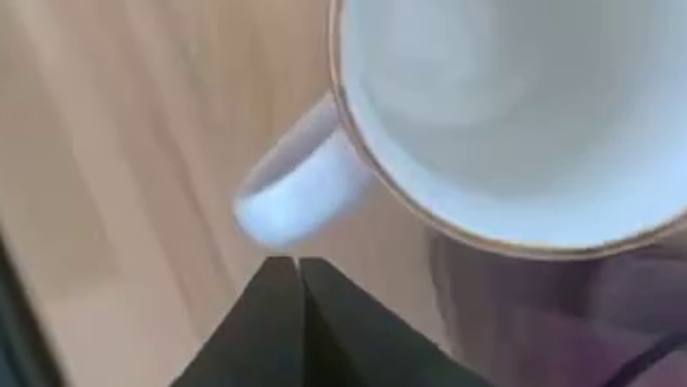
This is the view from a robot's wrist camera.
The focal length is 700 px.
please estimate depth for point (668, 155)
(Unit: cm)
Around 14.4cm.
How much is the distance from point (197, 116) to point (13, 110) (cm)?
Around 8.3cm.
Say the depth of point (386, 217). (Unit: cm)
Around 28.8cm.
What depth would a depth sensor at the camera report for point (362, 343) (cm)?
Around 7.8cm.
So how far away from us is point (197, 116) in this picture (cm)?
Around 29.6cm.
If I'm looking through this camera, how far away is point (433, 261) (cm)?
Around 29.7cm.
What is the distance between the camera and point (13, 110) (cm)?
Around 29.0cm.
